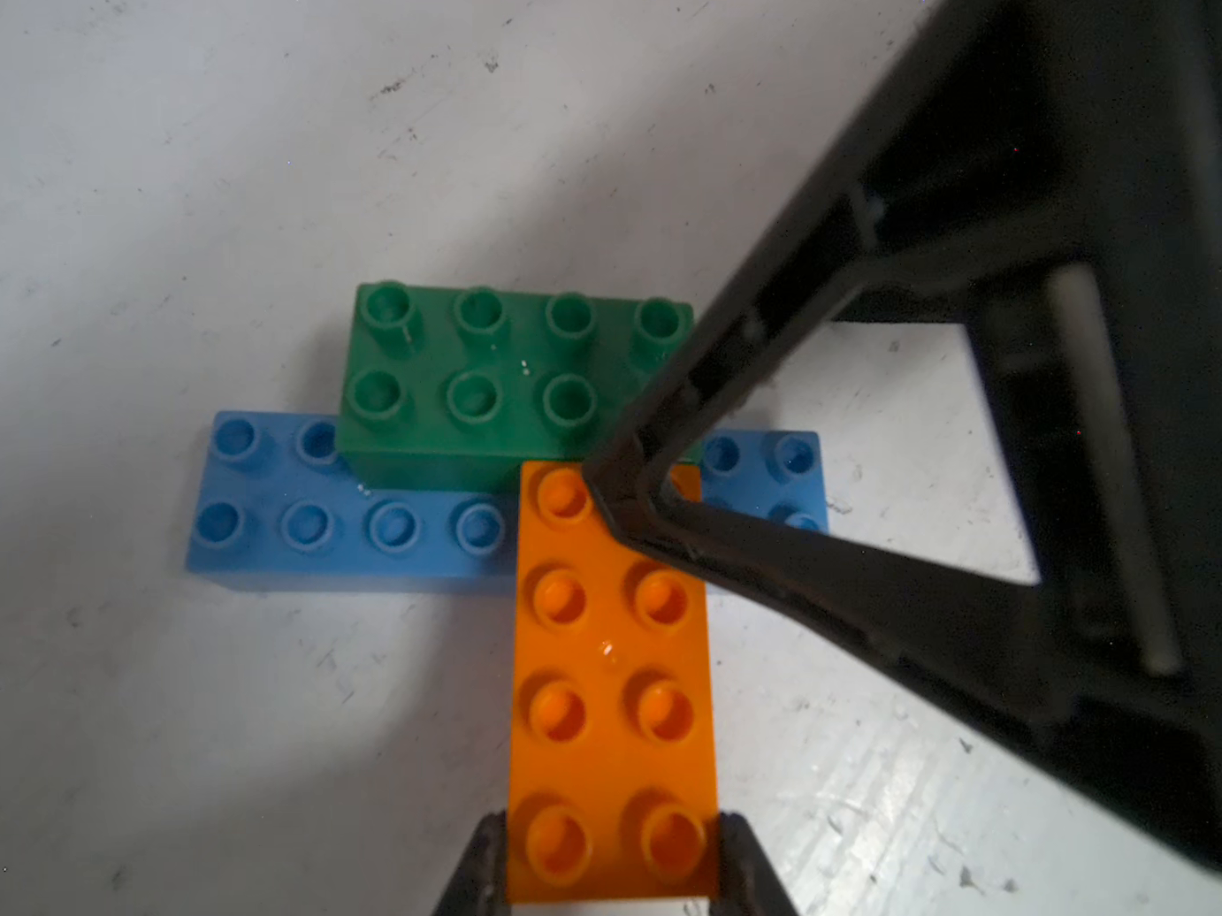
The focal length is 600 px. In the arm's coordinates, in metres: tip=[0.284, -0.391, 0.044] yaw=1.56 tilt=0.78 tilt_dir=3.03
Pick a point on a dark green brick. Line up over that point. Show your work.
Dark green brick: at (500, 380)
Going straight down, the gripper lands at: (610, 840)
Error right in the image: about -0.021 m
Error up in the image: about 0.070 m
Image right, in the arm's axes = (cos(yaw), sin(yaw)) = (cos(1.56), sin(1.56)) = (0.011, 1.000)
Image up, in the arm's axes = (-sin(yaw), cos(yaw)) = (-1.000, 0.011)
Move = error right * image right + error up * image up = -0.021 * (0.011, 1.000) + 0.070 * (-1.000, 0.011) = (-0.070, -0.020) m
Target = tip + move = (0.284, -0.391) + (-0.070, -0.020) = (0.214, -0.411) m
Distance to move = sqrt((-0.070)^2 + (-0.020)^2) = 0.073 m
Lined up before the move (within 0.02 m)? 0.073 >= 0.02, so no
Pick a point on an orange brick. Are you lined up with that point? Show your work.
Orange brick: at (611, 685)
Going straight down, the gripper lands at: (610, 840)
Error right in the image: about -0.001 m
Error up in the image: about 0.022 m
Image right, in the arm's axes = (cos(yaw), sin(yaw)) = (cos(1.56), sin(1.56)) = (0.011, 1.000)
Image up, in the arm's axes = (-sin(yaw), cos(yaw)) = (-1.000, 0.011)
Move = error right * image right + error up * image up = -0.001 * (0.011, 1.000) + 0.022 * (-1.000, 0.011) = (-0.022, -0.001) m
Target = tip + move = (0.284, -0.391) + (-0.022, -0.001) = (0.262, -0.392) m
Distance to move = sqrt((-0.022)^2 + (-0.001)^2) = 0.022 m
Lined up (within 0.02 m)? 0.022 >= 0.02, so no
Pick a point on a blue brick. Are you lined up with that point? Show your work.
Blue brick: at (332, 526)
Going straight down, the gripper lands at: (610, 840)
Error right in the image: about -0.051 m
Error up in the image: about 0.048 m
Image right, in the arm's axes = (cos(yaw), sin(yaw)) = (cos(1.56), sin(1.56)) = (0.011, 1.000)
Image up, in the arm's axes = (-sin(yaw), cos(yaw)) = (-1.000, 0.011)
Move = error right * image right + error up * image up = -0.051 * (0.011, 1.000) + 0.048 * (-1.000, 0.011) = (-0.049, -0.050) m
Target = tip + move = (0.284, -0.391) + (-0.049, -0.050) = (0.235, -0.441) m
Distance to move = sqrt((-0.049)^2 + (-0.050)^2) = 0.070 m
Lined up (within 0.02 m)? 0.070 >= 0.02, so no
